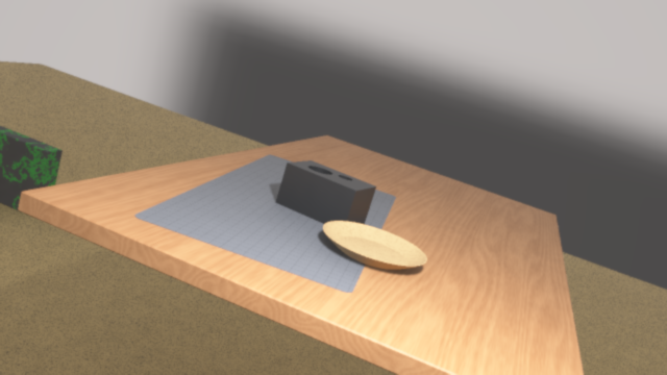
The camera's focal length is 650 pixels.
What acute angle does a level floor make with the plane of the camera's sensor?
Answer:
Around 77 deg
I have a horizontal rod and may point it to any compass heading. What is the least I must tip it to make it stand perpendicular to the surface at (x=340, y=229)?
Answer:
Around 57 deg
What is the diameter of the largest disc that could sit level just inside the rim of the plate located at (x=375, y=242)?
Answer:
Around 6.7 inches
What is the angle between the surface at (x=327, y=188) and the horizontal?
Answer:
Around 90 deg
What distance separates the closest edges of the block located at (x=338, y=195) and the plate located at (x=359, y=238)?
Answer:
Around 0.2 inches
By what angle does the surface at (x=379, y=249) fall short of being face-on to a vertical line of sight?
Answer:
Around 1 deg
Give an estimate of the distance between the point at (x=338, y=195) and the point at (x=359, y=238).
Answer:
Around 3.3 inches
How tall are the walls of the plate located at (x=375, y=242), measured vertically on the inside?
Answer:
Around 0.7 inches
